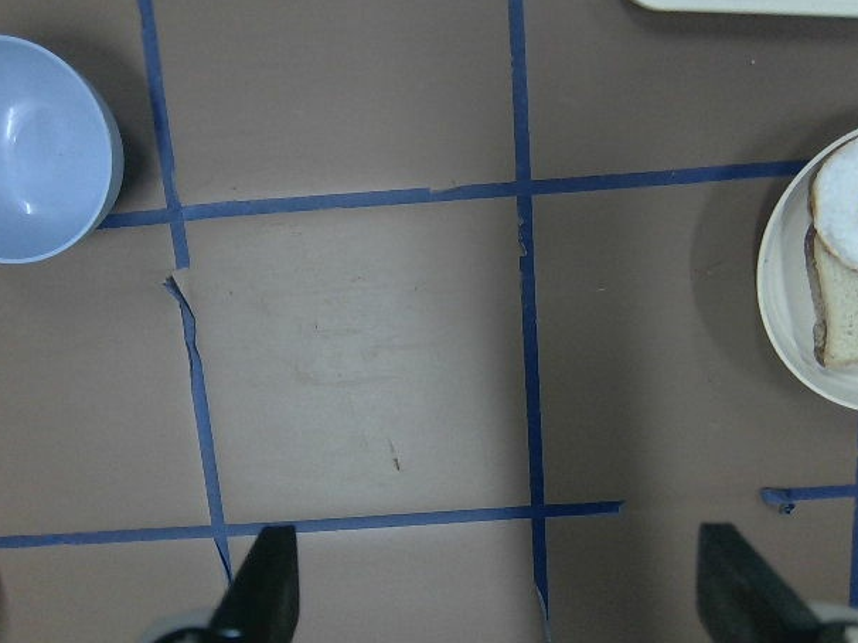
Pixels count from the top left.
Operator: is the bread on the gripper's right side
Return a boolean.
Robot: True
Operator: Would moving the gripper 20 inches in its pointing direction leave it still before the bread? Return a boolean.
Robot: False
Operator: Robot, how far up or down in your own frame do you need to shift to line up with the bread?
Robot: 1.2 inches up
